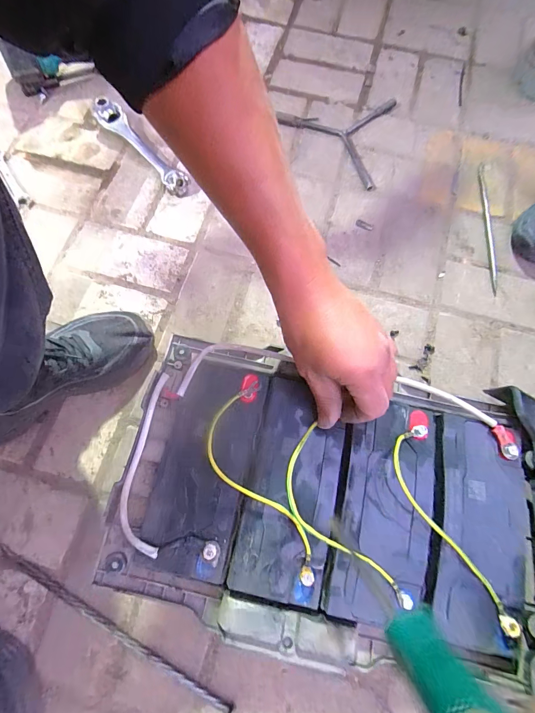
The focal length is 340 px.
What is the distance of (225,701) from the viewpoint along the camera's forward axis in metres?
0.375

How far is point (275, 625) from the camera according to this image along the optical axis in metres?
0.257

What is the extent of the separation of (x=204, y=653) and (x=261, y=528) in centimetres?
25.4

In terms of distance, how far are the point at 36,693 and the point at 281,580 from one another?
1.165 feet

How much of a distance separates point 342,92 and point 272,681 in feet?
3.106

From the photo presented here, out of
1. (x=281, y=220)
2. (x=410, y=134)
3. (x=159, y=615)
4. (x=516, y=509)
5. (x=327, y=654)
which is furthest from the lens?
(x=410, y=134)

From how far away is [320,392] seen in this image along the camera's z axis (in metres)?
0.272

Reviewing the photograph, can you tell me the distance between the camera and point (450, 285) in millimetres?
545

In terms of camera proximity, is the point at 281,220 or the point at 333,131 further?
the point at 333,131

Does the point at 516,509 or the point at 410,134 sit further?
the point at 410,134

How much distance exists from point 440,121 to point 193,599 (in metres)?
0.828

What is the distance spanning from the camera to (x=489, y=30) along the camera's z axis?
0.722 m

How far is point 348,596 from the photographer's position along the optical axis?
0.260 m

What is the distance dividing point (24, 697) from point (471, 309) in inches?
29.53

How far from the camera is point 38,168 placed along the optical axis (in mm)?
605

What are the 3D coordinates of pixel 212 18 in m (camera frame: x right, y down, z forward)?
(-0.029, -0.180, 0.180)

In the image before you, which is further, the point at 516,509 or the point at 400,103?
the point at 400,103

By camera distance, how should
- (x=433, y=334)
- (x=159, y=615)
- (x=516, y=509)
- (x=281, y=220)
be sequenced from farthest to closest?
(x=433, y=334)
(x=159, y=615)
(x=516, y=509)
(x=281, y=220)

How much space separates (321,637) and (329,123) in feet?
2.534

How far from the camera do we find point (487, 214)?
584 millimetres

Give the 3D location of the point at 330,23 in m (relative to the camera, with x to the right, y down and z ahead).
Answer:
(0.132, -0.696, 0.707)

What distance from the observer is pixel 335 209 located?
1.925 ft

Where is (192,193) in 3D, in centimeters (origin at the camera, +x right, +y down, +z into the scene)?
(-13.0, -28.4, 58.9)
